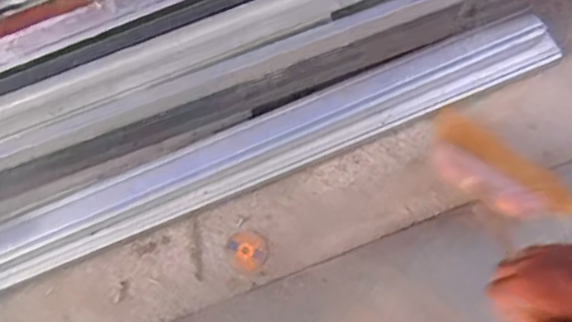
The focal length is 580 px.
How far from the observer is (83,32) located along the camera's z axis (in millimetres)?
1079

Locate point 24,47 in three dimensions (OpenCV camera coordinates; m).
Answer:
(-0.485, -0.211, 1.070)

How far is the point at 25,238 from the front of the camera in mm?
1118

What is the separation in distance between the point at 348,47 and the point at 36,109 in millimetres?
596

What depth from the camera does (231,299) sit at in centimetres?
111.2

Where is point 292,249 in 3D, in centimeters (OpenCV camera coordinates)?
(1.2, 17.6, 114.7)

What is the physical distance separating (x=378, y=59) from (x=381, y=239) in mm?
357

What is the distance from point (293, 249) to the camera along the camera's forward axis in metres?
1.148

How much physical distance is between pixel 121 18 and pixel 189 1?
0.133 metres

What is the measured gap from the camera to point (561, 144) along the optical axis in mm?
1167

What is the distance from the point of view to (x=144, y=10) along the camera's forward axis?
1093mm

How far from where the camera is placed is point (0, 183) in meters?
1.083

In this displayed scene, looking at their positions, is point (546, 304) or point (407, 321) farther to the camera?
point (407, 321)

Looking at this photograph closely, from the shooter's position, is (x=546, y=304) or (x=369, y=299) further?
(x=369, y=299)

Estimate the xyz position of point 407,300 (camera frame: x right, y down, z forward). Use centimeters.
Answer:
(23.5, 27.2, 112.2)

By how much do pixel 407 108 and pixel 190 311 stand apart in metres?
0.592

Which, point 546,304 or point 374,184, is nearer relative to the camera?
point 546,304

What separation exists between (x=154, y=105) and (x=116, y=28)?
160 millimetres

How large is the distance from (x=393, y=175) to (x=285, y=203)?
0.228 m

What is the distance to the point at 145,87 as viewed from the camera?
1.103 metres

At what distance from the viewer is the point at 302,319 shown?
3.637 ft
